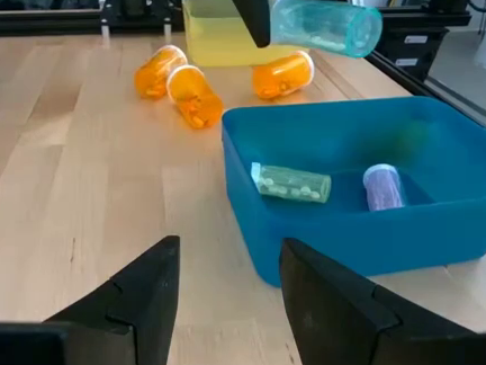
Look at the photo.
Question: Looking at the image, is the pale green bottle situated on the gripper's left or right?
Answer: right

Question: Approach-axis distance from fingertips to the pale green bottle, please.
Answer: 17.8 cm

